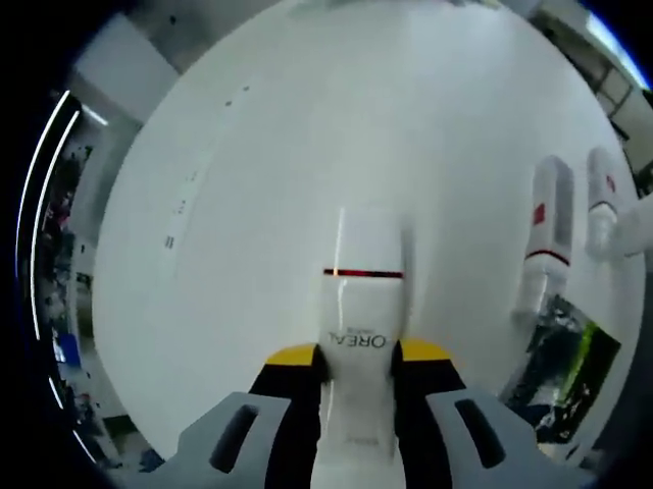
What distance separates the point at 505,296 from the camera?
0.370 feet

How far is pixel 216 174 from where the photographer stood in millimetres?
184

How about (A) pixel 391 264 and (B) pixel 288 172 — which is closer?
(A) pixel 391 264

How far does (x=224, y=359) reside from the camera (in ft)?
0.473

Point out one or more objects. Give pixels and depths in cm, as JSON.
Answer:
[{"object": "white counter", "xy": [307, 153], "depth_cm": 16.3}, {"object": "white tube", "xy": [363, 336], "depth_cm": 10.0}]

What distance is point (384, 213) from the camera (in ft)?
0.360

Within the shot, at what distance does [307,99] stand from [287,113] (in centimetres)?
2.6

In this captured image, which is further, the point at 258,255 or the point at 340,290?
the point at 258,255

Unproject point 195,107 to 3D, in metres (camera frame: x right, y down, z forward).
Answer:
(-0.273, -0.256, 0.248)

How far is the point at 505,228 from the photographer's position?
4.75 inches

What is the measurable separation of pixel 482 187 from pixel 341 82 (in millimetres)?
175

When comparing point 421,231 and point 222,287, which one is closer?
point 421,231

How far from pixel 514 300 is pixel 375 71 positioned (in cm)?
24.6

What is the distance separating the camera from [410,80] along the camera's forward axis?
0.161m

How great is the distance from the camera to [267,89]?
0.202 m

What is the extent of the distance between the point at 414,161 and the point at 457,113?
0.073m

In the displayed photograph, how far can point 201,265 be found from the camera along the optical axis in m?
0.166

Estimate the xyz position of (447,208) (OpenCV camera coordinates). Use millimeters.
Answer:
(65, -29, 132)
